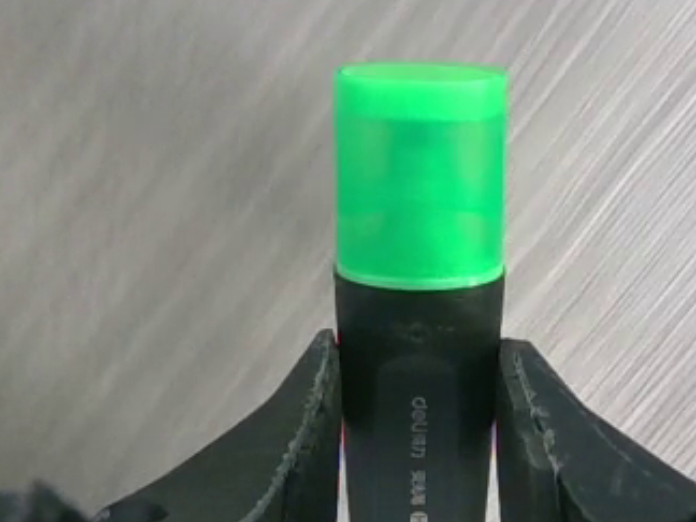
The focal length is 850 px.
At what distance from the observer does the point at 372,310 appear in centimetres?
13.2

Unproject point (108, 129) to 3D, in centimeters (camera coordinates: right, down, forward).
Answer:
(-7.1, -3.9, 26.0)

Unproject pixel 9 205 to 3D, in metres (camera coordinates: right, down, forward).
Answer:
(-0.101, -0.017, 0.265)

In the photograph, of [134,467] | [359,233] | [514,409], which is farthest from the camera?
[134,467]

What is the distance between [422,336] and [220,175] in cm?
14.2

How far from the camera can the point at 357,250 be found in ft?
0.43

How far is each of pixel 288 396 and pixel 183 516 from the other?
4.0cm

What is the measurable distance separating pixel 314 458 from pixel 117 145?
18.1cm

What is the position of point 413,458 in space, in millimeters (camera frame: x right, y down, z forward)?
(11, 33, 141)

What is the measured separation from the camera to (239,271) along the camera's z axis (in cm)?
26.3

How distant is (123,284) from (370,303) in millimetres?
152

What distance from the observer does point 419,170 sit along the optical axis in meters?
0.12

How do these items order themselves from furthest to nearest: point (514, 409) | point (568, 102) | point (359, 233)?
point (568, 102)
point (359, 233)
point (514, 409)

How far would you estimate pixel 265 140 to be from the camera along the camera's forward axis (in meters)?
0.26

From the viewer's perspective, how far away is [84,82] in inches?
10.17

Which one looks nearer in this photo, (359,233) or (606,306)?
(359,233)

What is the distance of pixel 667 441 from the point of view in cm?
26.1

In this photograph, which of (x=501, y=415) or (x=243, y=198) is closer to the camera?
(x=501, y=415)

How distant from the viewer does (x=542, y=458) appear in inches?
3.54

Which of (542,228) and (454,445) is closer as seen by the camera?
(454,445)

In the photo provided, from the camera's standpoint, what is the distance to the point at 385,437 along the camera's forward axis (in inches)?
5.51

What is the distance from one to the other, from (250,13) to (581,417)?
18.5 cm

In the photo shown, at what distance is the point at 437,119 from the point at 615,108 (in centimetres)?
14.9
